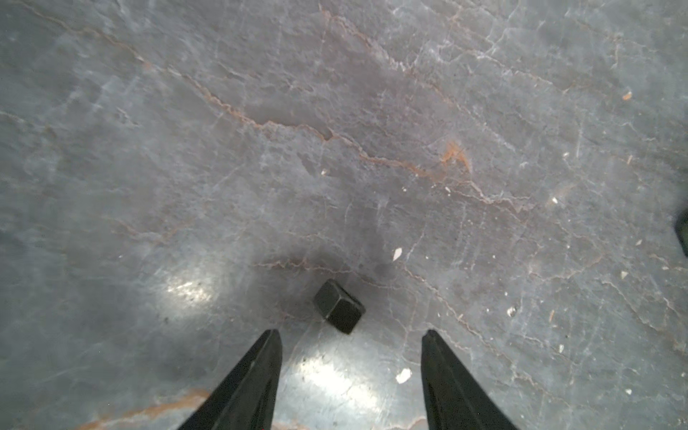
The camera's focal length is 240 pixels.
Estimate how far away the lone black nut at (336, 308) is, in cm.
8.9
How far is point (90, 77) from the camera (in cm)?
9.3
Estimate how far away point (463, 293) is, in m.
0.133
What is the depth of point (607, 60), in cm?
15.7
